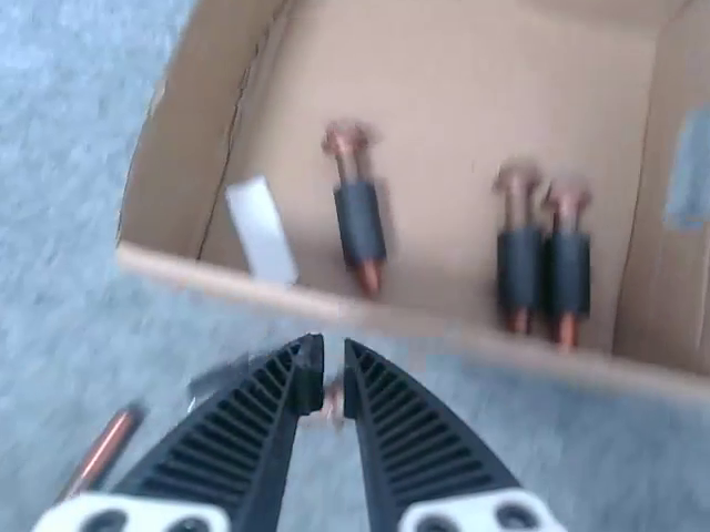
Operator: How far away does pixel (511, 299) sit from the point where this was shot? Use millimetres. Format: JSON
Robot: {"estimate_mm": 202}
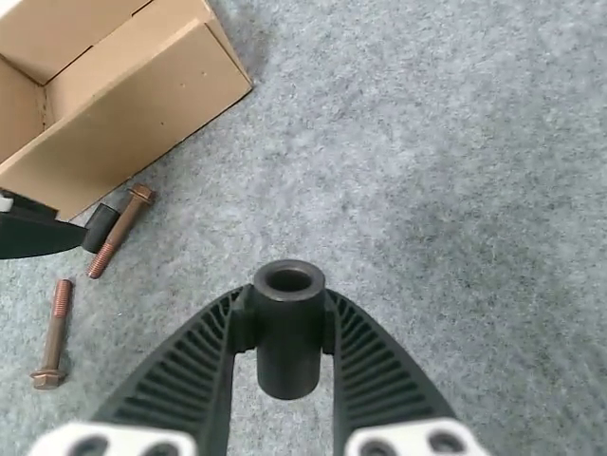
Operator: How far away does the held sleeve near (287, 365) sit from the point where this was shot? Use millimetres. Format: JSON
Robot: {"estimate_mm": 122}
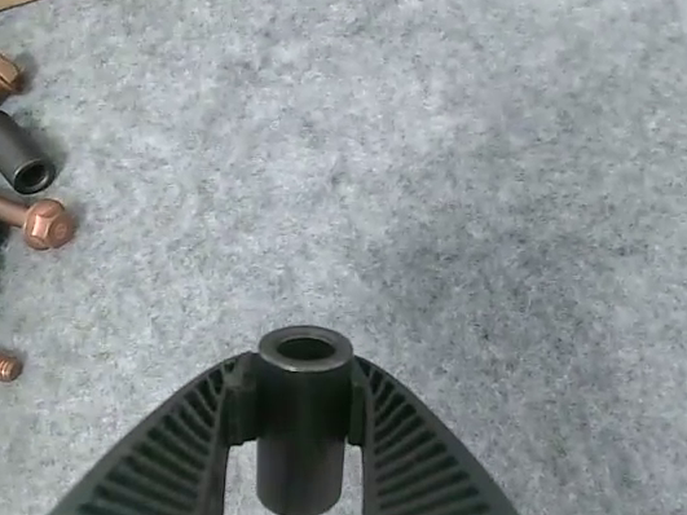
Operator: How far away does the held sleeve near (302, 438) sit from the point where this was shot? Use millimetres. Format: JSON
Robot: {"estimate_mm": 120}
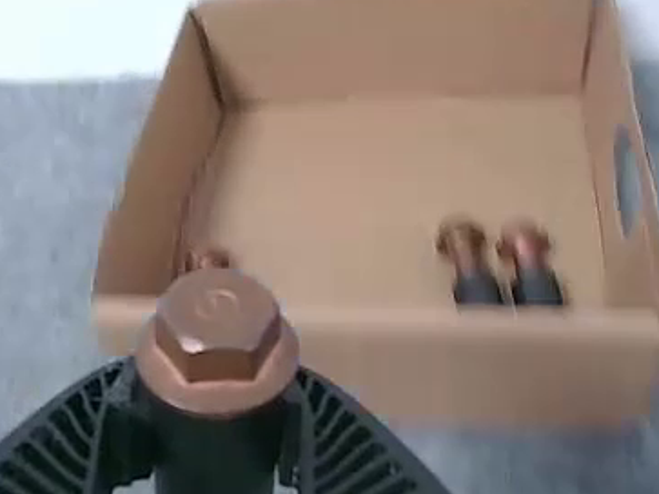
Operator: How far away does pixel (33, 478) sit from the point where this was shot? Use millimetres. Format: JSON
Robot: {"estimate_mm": 95}
